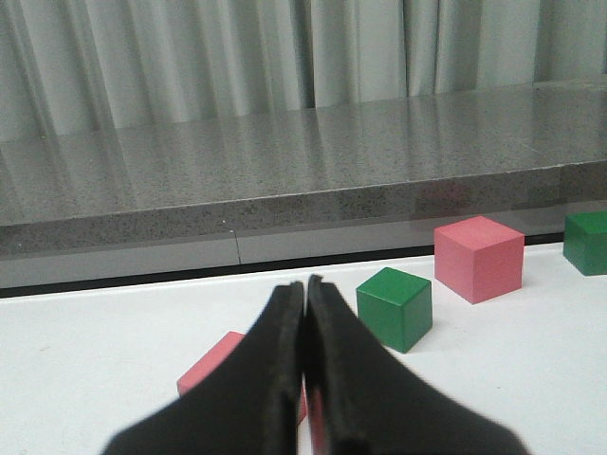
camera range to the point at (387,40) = 1093 mm
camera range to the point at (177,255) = 572 mm
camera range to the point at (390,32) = 1086 mm
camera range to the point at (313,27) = 1090 mm
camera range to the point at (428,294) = 413 mm
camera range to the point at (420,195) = 530 mm
